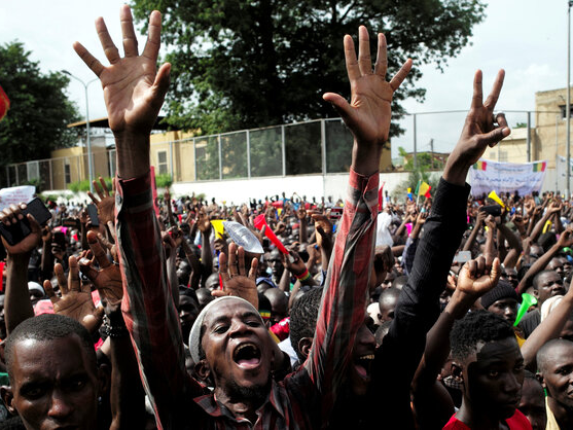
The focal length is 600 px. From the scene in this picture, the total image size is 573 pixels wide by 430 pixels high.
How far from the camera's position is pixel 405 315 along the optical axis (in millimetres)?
2069

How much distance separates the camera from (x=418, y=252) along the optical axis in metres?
2.15

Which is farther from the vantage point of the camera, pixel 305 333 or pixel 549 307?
pixel 549 307

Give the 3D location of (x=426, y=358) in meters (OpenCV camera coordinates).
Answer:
(0.53, 0.55, 2.24)

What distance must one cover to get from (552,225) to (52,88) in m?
45.2

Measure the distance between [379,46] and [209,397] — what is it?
4.49ft

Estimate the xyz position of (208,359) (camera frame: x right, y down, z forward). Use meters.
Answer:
(-0.29, 0.53, 2.24)

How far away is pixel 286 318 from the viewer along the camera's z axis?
5.19 m

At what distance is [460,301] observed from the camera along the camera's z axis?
2.20 metres

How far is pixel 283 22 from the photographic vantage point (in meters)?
26.7

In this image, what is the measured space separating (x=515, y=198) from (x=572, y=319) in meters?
14.4

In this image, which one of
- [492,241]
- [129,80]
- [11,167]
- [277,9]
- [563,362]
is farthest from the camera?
[11,167]

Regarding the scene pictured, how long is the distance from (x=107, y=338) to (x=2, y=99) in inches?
522

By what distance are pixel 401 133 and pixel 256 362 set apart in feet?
78.1

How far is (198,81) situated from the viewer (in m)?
27.2

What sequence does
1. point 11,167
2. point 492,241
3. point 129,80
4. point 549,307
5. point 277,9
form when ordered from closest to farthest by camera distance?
1. point 129,80
2. point 549,307
3. point 492,241
4. point 277,9
5. point 11,167

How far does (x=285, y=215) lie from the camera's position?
13.0 m

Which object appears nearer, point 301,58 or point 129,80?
point 129,80

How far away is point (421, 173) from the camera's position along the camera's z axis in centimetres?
2089

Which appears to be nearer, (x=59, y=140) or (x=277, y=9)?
(x=277, y=9)

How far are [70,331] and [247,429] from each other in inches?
31.3

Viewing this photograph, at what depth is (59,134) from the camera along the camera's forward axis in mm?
48584

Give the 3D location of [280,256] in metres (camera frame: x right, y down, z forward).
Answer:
(-0.07, 0.51, 7.31)
